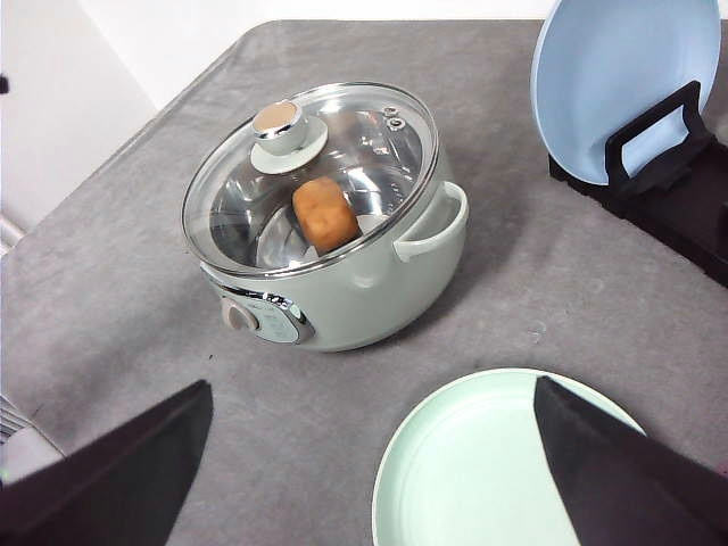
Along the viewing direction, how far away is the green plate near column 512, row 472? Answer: It's roughly 14.7 inches from the lens.
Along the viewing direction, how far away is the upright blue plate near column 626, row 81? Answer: It's roughly 18.7 inches from the lens.
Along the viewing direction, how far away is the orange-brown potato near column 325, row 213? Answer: It's roughly 18.7 inches from the lens.
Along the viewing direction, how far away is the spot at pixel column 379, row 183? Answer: It's roughly 21.0 inches from the lens.
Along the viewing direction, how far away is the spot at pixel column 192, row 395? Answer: It's roughly 4.5 inches from the lens.
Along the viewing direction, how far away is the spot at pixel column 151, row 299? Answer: It's roughly 24.5 inches from the lens.
